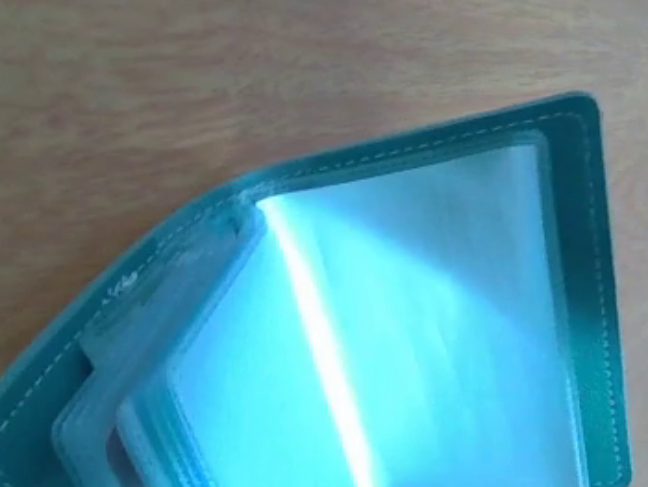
Am I right that the spot at (80, 160) is closer to the camera than the spot at (543, 47), or not?

yes

Am I right that the spot at (115, 108) is closer to the camera than the spot at (134, 458), or not?

no

Am I right that the spot at (93, 423) is closer to the camera than the spot at (215, 217), or not?

yes

Can you tell how far the spot at (184, 224) is from the camera? Round it.

14 cm

If I drew a straight line from the spot at (215, 217) to the spot at (543, 47), how long would it be? Round it.

16 cm

